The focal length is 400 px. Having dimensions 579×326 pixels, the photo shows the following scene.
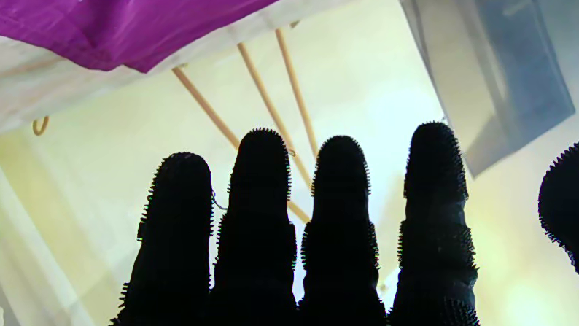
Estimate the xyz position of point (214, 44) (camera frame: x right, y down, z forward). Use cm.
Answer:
(-9.0, -14.7, 49.9)

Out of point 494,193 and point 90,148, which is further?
point 494,193

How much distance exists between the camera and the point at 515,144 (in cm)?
77.1

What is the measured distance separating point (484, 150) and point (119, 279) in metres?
0.648

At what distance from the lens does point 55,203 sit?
50.6cm

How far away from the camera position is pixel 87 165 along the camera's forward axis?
522mm

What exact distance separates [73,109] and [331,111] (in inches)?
13.81

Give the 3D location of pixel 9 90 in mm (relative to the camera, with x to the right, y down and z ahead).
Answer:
(-226, -61, 351)

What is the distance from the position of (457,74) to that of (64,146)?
0.639 meters

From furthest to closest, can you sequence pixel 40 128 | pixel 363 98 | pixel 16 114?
pixel 363 98
pixel 40 128
pixel 16 114

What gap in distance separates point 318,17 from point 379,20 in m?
0.115

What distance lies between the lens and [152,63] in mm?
424

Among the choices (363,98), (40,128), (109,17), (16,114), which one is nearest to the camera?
(109,17)

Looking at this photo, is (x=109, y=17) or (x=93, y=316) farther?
(x=93, y=316)

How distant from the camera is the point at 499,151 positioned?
756mm

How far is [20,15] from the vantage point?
0.235 meters

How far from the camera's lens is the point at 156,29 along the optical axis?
33.8cm

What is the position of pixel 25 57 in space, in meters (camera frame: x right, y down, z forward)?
(-0.189, -0.077, 0.308)

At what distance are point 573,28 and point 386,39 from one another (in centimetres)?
51.9

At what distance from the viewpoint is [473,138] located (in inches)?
28.72

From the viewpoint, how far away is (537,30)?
789mm

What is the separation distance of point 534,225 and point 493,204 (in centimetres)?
11.2

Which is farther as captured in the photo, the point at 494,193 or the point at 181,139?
the point at 494,193
